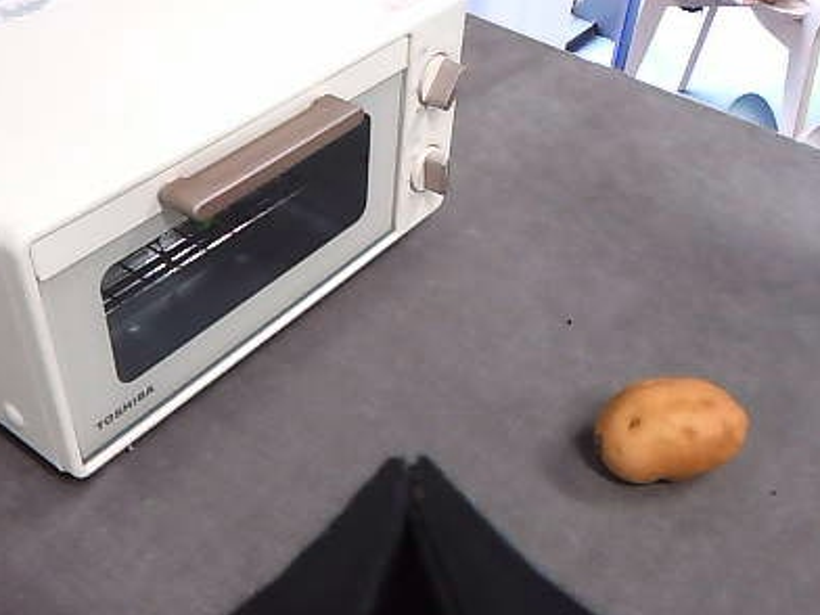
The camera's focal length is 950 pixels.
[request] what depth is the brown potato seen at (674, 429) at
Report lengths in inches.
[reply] I'd estimate 22.4 in.
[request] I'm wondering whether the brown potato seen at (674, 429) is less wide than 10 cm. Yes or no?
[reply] yes
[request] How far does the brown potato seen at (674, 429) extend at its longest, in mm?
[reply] Approximately 96 mm.
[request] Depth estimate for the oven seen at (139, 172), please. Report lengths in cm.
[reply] It's 47.1 cm away.
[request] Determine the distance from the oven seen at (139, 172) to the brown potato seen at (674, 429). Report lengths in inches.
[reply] The distance is about 13.3 in.
